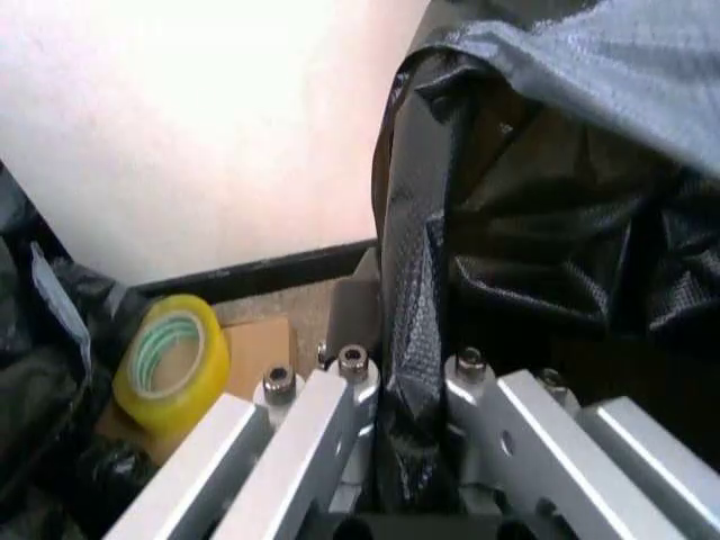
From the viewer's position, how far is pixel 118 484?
0.323 metres

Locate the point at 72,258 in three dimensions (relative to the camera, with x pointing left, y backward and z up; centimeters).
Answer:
(37.6, -47.7, 1.3)

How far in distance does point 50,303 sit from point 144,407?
11.5 centimetres

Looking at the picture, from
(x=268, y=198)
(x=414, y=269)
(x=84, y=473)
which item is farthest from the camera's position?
(x=268, y=198)

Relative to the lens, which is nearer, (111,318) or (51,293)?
(51,293)

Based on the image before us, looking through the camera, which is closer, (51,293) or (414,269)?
(414,269)

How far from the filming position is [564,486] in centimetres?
6.1

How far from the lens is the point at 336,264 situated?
565 millimetres

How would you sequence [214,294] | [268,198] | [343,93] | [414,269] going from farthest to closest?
[214,294]
[268,198]
[343,93]
[414,269]

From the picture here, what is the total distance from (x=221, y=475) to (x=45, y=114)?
446 mm

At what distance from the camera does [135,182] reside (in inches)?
16.96

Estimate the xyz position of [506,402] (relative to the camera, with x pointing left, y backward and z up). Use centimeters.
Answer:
(-3.1, -7.5, -2.0)

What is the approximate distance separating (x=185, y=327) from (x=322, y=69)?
0.925 ft

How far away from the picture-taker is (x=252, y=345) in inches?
18.32

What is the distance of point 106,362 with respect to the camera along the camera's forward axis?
406 mm

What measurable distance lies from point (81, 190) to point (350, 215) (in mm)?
328

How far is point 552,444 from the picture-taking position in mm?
64

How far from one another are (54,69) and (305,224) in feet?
0.951

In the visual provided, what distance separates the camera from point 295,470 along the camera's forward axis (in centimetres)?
6.1

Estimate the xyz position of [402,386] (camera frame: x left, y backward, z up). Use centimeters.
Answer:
(-1.1, -8.8, -2.1)

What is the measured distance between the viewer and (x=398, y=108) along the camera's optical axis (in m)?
0.104

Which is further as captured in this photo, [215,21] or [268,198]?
[268,198]
